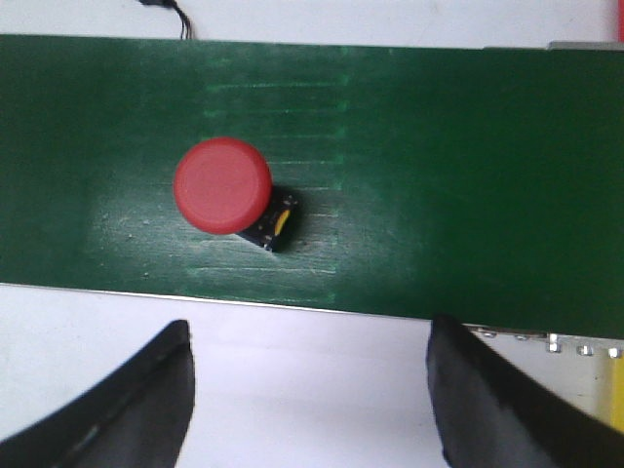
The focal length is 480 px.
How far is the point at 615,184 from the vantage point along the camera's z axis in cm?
24.2

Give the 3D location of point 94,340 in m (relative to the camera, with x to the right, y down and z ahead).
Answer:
(-0.144, 0.079, 0.324)

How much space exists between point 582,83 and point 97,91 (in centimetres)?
26.1

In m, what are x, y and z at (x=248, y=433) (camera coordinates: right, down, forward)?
(-0.039, 0.134, 0.307)

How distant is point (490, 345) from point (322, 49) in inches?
8.09

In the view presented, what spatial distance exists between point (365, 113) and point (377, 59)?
0.03 meters

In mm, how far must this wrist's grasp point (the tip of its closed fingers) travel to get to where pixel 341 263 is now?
132

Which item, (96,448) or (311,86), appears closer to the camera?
(96,448)

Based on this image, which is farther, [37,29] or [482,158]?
[37,29]

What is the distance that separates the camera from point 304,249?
250 mm

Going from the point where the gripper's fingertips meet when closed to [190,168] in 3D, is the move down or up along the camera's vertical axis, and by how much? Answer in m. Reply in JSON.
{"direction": "up", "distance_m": 0.053}

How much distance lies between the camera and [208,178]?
18.5 centimetres

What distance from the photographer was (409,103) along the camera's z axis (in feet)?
0.84

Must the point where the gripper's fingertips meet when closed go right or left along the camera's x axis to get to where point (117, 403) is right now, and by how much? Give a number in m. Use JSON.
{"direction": "left", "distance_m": 0.034}

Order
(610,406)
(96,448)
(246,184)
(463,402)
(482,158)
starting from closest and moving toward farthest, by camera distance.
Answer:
(96,448), (463,402), (246,184), (482,158), (610,406)

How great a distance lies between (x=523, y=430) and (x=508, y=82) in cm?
22.4

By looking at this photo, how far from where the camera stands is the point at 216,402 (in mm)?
312

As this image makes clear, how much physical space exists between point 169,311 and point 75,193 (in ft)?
0.33

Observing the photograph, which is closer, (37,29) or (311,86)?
(311,86)

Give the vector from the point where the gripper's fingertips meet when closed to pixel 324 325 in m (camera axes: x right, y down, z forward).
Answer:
(0.007, 0.035, 0.196)

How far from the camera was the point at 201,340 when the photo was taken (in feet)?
1.05

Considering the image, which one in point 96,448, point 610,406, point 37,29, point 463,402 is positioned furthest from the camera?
point 37,29

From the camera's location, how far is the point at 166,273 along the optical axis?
25.4 centimetres

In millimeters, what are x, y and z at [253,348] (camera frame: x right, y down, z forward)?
(-36, 82, 315)

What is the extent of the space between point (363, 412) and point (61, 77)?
0.27 metres

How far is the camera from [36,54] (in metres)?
0.28

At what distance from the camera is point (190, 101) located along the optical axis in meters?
0.27
